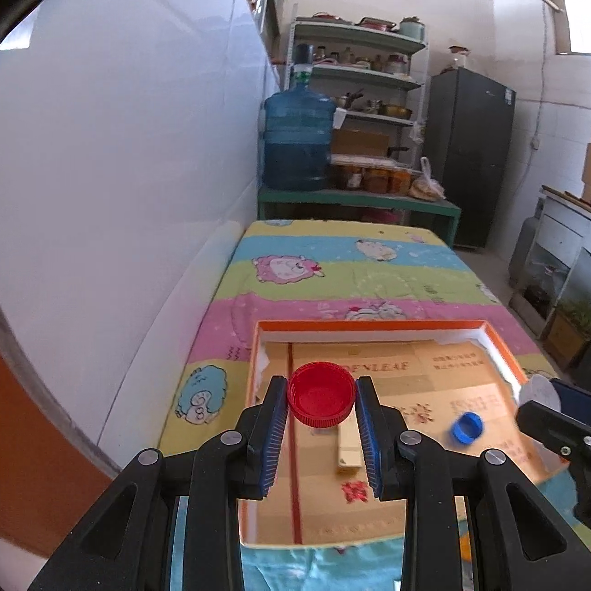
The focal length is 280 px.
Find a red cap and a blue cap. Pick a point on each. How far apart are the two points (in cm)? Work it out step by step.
Red cap: at (322, 390), depth: about 12.4 cm
Blue cap: at (466, 429), depth: about 23.1 cm
Gap across the image: about 16.0 cm
Depth gap = 23.1 - 12.4 = 10.7 cm
Distance = sqrt(gap across the image^2 + depth gap^2) = sqrt(16.0^2 + 10.7^2) = 19.2 cm
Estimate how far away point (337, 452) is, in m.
0.215
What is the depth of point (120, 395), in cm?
15.9
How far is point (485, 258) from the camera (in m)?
2.009
